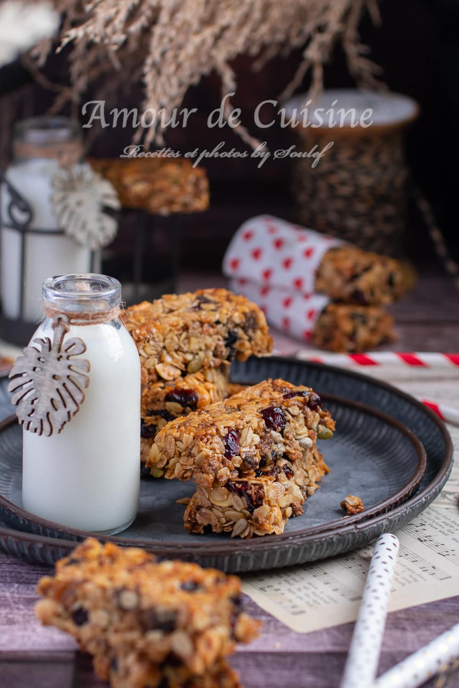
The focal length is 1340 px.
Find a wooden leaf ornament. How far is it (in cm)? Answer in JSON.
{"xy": [49, 382], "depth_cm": 68.5}
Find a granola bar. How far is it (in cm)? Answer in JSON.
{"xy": [145, 607], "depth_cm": 58.2}
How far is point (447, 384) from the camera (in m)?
0.977
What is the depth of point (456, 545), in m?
0.731
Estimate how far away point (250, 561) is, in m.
0.677
